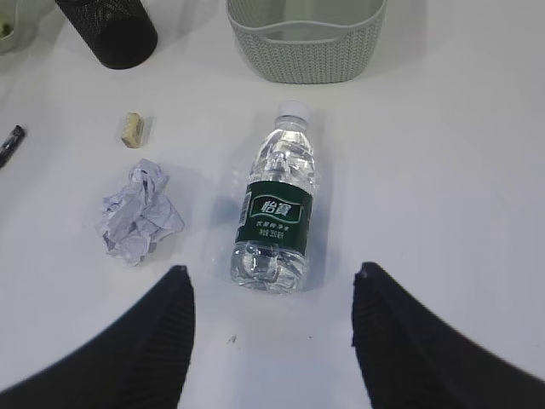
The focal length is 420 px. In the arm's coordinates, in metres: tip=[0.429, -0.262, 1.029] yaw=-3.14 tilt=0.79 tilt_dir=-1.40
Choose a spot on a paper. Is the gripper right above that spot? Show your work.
Paper: at (137, 214)
Where the gripper would land: (315, 319)
Error right in the picture ≈ -0.150 m
Error up in the picture ≈ 0.089 m
Picture right, in the arm's axes = (cos(yaw), sin(yaw)) = (cos(-3.14), sin(-3.14)) = (-1.000, -0.002)
Picture up, in the arm's axes = (-sin(yaw), cos(yaw)) = (0.002, -1.000)
Move = error right × picture right + error up × picture up = -0.150 × (-1.000, -0.002) + 0.089 × (0.002, -1.000) = (0.150, -0.089) m
Target = tip + move = (0.429, -0.262) + (0.150, -0.089) = (0.579, -0.351) m
Distance to move = √(0.150² + (-0.089)²) = 0.174 m
Lined up (within 0.02 m)? 0.174 ≥ 0.02, so no
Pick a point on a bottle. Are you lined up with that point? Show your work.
Bottle: at (277, 209)
Where the gripper would land: (315, 319)
Error right in the picture ≈ -0.024 m
Error up in the picture ≈ 0.083 m
Picture right, in the arm's axes = (cos(yaw), sin(yaw)) = (cos(-3.14), sin(-3.14)) = (-1.000, -0.002)
Picture up, in the arm's axes = (-sin(yaw), cos(yaw)) = (0.002, -1.000)
Move = error right × picture right + error up × picture up = -0.024 × (-1.000, -0.002) + 0.083 × (0.002, -1.000) = (0.024, -0.083) m
Target = tip + move = (0.429, -0.262) + (0.024, -0.083) = (0.453, -0.345) m
Distance to move = √(0.024² + (-0.083)²) = 0.086 m
Lined up (within 0.02 m)? 0.086 ≥ 0.02, so no
